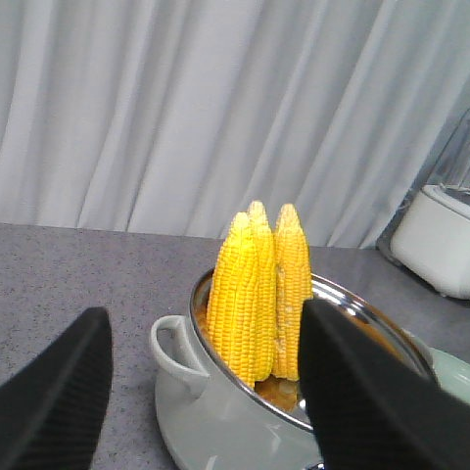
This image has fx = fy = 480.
**Question:** Distance between end-effector fingertips and the pot at 218,426 in centimetres? Digits only.
**Answer:** 28.6

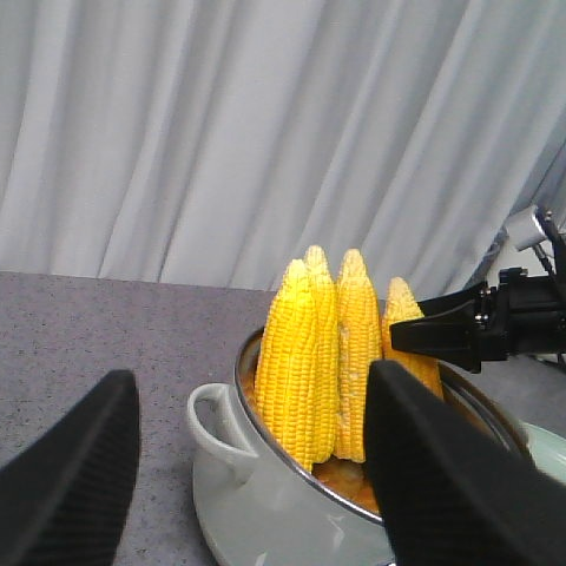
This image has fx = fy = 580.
**Question:** Distance between end-effector fingertips and the pot at 265,512 in centimetres? Digits only.
**Answer:** 28.6

